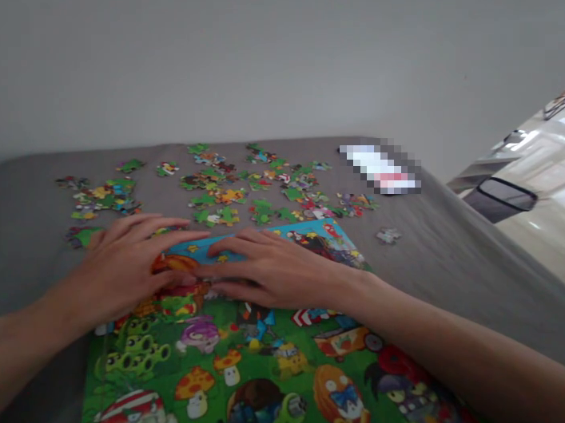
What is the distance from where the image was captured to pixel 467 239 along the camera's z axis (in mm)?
387

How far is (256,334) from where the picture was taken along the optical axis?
0.251 m

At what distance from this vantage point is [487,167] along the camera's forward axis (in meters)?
1.216

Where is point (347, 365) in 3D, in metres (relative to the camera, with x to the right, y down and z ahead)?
(0.055, 0.180, 0.249)

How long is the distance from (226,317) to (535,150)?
5663 millimetres

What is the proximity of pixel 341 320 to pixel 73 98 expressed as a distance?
1258 millimetres

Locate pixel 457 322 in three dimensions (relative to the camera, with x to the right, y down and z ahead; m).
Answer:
(0.143, 0.121, 0.237)

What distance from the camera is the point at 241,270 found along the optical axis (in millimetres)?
242

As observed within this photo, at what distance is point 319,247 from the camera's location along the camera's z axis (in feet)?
1.100

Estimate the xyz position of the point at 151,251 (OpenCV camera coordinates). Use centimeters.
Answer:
(-11.7, 4.7, 22.2)

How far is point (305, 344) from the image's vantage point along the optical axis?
0.252 m

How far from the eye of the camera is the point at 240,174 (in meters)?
0.401

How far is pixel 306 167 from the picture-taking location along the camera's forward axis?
441 millimetres

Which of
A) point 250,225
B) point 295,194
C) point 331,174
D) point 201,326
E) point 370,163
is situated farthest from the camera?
point 370,163

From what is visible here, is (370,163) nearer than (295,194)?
No

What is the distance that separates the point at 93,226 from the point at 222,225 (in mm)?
152

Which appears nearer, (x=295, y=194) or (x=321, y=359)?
(x=321, y=359)

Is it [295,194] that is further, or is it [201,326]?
[295,194]

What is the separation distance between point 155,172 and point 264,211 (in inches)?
7.14

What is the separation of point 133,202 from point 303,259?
9.31 inches

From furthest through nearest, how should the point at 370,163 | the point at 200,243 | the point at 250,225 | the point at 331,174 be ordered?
1. the point at 370,163
2. the point at 331,174
3. the point at 250,225
4. the point at 200,243

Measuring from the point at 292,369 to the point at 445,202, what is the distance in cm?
38.1

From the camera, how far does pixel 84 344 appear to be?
0.698 feet
